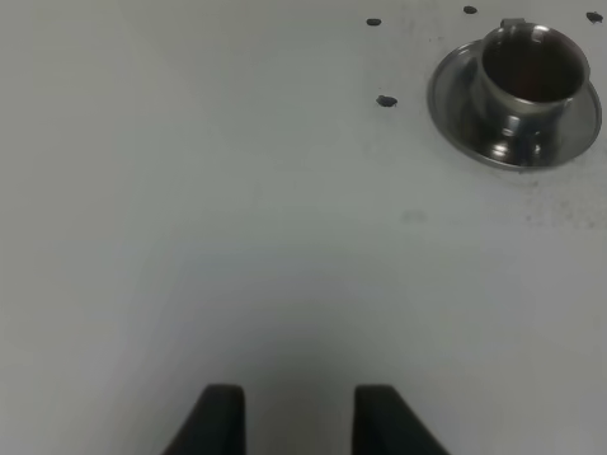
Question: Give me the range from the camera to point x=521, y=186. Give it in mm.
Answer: It's about 393 millimeters away.

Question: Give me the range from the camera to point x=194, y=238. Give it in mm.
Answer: It's about 363 millimeters away.

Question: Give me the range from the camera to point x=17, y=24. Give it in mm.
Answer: It's about 431 millimeters away.

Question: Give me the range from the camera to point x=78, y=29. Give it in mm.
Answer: It's about 433 millimeters away.

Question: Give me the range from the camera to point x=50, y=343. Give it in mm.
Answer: It's about 328 millimeters away.

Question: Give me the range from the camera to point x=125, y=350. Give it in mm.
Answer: It's about 329 millimeters away.

